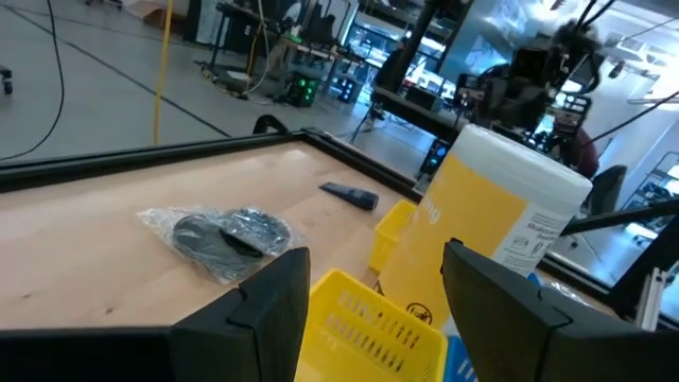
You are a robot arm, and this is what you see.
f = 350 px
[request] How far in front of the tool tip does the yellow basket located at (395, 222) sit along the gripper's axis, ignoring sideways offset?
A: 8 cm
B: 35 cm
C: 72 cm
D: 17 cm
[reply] B
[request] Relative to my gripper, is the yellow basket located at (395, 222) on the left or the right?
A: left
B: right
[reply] B
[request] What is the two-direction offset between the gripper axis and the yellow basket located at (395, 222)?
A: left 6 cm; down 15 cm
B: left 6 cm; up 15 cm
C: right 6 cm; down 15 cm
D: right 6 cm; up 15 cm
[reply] C
